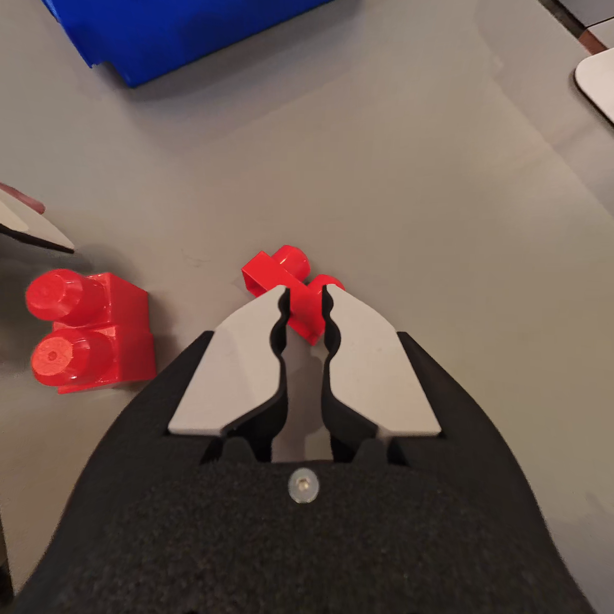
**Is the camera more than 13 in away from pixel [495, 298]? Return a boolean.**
false

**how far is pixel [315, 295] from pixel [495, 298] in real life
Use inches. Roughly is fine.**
Best guess: 5 in.

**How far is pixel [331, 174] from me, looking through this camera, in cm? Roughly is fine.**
It's about 21 cm away.

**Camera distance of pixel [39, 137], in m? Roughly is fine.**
Depth: 0.22 m.

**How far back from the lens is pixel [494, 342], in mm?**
It's about 182 mm away.

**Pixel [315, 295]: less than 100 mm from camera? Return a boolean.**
false

